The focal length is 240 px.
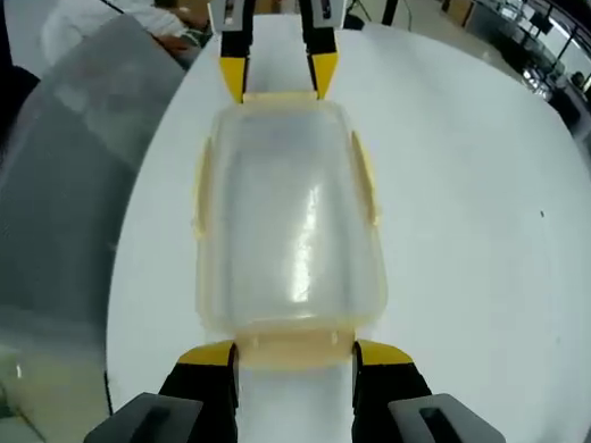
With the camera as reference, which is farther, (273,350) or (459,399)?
(459,399)

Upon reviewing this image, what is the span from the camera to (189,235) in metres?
0.216

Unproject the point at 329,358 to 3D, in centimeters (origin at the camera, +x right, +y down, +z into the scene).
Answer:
(1.8, 7.3, 11.3)

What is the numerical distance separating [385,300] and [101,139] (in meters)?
0.360

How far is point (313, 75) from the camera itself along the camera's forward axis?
17.1 cm

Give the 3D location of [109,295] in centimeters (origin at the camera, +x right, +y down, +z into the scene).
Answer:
(-19.9, 7.8, 19.1)

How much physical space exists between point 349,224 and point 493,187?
250 mm

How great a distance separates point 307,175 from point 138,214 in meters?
0.186

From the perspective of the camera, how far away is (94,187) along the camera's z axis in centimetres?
20.1

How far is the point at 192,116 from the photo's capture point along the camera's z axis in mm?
273

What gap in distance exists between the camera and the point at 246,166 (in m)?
0.196

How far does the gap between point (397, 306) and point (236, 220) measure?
0.158m

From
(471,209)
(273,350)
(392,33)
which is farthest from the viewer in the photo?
(392,33)

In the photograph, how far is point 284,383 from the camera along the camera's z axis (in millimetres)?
170

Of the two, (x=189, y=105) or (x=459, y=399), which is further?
(x=189, y=105)

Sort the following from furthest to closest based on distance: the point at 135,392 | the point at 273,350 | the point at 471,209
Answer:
1. the point at 471,209
2. the point at 135,392
3. the point at 273,350

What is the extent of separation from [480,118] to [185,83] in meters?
0.494

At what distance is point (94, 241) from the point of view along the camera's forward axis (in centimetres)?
19.6

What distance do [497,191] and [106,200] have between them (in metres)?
0.501

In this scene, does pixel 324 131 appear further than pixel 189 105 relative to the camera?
No

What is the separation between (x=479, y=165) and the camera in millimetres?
259

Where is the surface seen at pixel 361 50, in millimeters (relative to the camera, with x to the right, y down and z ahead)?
(122, -314, 346)

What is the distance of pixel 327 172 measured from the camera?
19.4 cm
